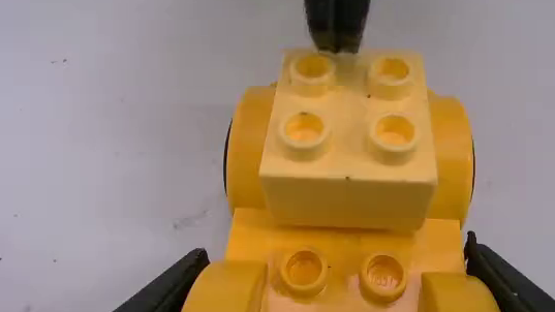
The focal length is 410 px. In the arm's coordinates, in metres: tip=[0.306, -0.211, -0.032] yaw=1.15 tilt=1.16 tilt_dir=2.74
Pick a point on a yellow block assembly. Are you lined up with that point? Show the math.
Yellow block assembly: at (347, 205)
Where the gripper would land, going straight down: (338, 269)
Error right in the picture ≈ 0.003 m
Error up in the picture ≈ 0.003 m
Picture right, in the arm's axes = (cos(yaw), sin(yaw)) = (cos(1.15), sin(1.15)) = (0.408, 0.913)
Picture up, in the arm's axes = (-sin(yaw), cos(yaw)) = (-0.913, 0.408)
Move = error right · picture right + error up · picture up = 0.003 · (0.408, 0.913) + 0.003 · (-0.913, 0.408) = (-0.002, 0.004) m
Goal = tip + move = (0.306, -0.211) + (-0.002, 0.004) = (0.304, -0.207) m
Distance to move = √((-0.002)² + 0.004²) = 0.004 m
Lined up (within 0.02 m)? 0.004 < 0.02, so yes
